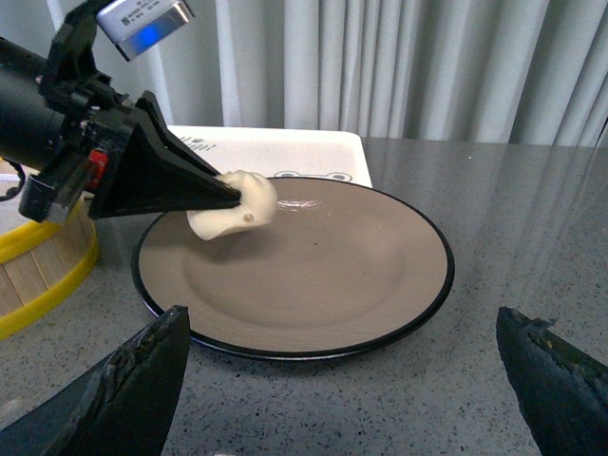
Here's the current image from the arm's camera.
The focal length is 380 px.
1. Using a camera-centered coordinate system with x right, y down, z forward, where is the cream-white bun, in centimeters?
(-3.1, -1.8, 25.5)
